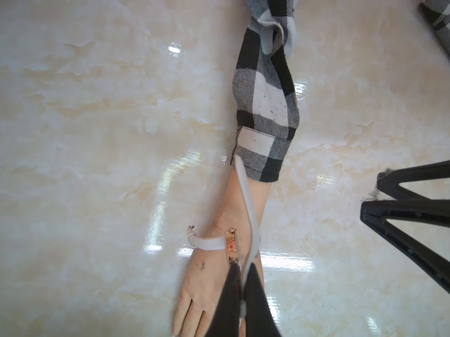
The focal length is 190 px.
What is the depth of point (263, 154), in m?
0.174
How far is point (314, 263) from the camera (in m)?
0.250
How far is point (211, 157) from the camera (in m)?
0.221
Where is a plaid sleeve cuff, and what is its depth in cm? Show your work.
Position in the image: (264, 90)
Edge pixels: (232, 90), (294, 91)
Span in pixels = √((294 - 232)² + (91 - 90)²) = 62 px
Real span ≈ 5.8 cm
Depth = focal length × real span / span in pixels = 190 × 5.8 / 62 = 17.8 cm
